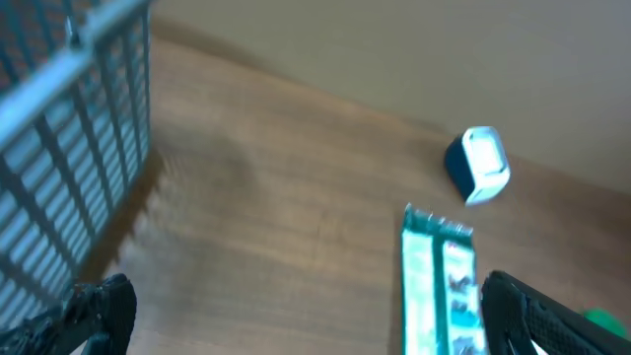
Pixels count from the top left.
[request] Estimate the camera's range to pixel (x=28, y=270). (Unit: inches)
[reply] 9.7 inches
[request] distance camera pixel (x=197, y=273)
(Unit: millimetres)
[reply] 405 millimetres
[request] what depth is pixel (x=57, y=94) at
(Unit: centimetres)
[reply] 20.5 centimetres
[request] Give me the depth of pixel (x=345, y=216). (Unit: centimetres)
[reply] 51.8 centimetres
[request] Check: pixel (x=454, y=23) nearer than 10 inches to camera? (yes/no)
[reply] No
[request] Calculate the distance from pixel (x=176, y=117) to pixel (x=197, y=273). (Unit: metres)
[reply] 0.271 metres
